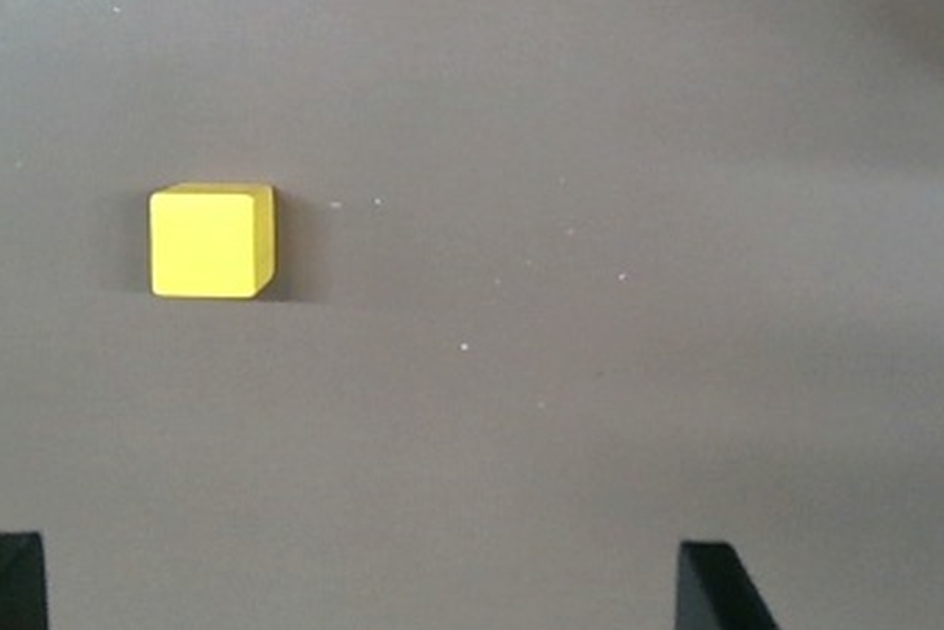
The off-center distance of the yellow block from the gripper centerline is 96 millimeters to the left.
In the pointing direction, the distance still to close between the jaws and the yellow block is 346 millimeters.
